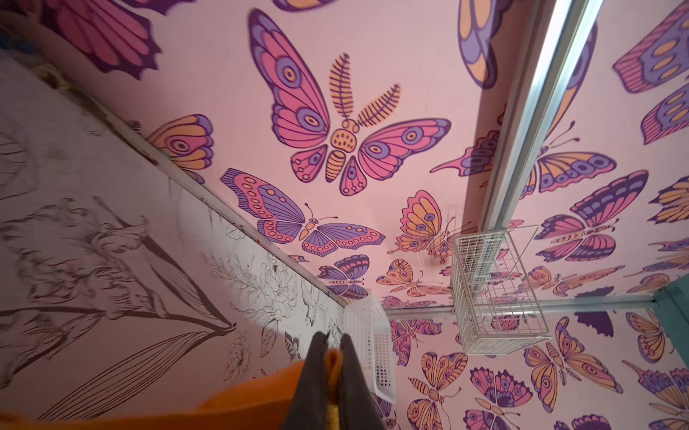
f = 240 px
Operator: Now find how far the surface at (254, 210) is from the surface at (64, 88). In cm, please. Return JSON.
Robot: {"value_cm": 25}
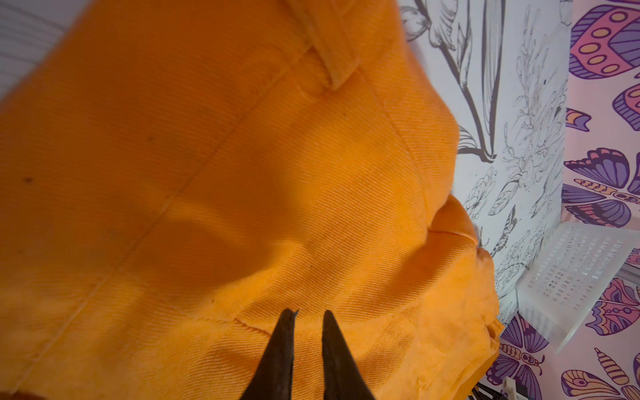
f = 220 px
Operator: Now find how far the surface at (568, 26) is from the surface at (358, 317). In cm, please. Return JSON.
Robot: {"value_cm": 31}
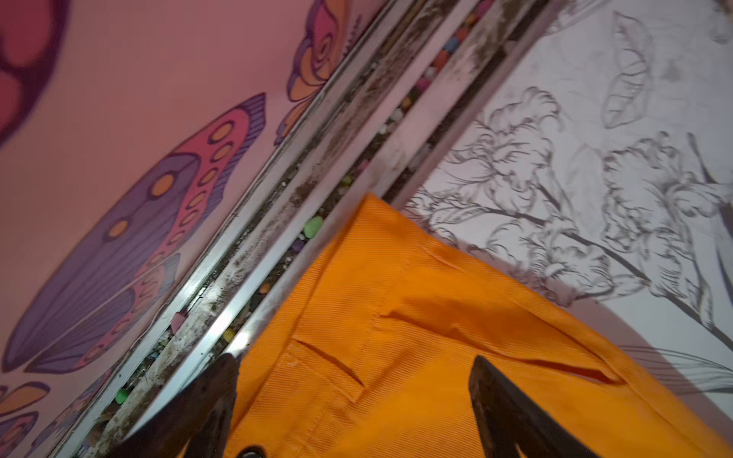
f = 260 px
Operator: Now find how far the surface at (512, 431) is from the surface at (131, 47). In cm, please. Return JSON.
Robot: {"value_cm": 13}
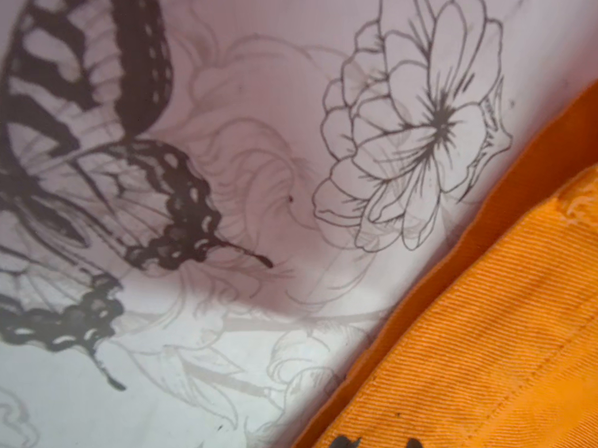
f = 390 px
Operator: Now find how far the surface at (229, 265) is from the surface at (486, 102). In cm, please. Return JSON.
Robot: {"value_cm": 8}
